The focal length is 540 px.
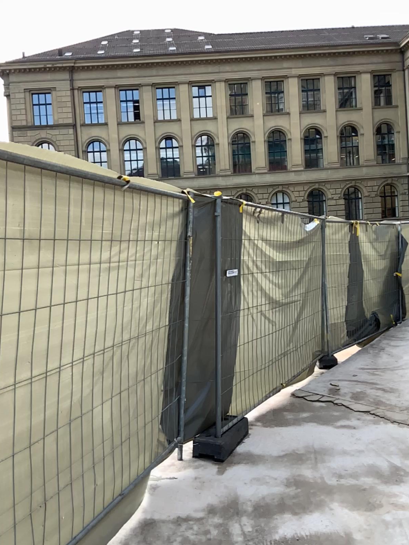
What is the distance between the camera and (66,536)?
2.60 m

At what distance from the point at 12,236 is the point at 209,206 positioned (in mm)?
2143

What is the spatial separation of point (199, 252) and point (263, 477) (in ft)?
5.38

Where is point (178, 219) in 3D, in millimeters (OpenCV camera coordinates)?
(-180, -376, 3818)

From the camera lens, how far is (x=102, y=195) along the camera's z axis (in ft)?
9.06

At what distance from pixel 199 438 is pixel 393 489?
4.68ft

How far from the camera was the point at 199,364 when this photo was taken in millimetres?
4205

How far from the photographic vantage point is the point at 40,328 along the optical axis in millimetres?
2342

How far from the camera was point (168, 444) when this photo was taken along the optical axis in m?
3.97

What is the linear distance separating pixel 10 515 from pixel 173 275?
6.62 ft

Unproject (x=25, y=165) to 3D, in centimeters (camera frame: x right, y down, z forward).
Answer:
(-72, -43, 216)

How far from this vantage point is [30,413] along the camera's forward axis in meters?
2.31

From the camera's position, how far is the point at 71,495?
265 cm

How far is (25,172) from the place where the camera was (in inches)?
85.2

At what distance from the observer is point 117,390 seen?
10.2 feet

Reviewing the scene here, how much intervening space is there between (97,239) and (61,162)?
20.0 inches

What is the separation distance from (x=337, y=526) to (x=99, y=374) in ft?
5.13

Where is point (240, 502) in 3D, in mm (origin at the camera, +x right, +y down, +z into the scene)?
(218, 1409, 3355)

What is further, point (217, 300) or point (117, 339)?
point (217, 300)
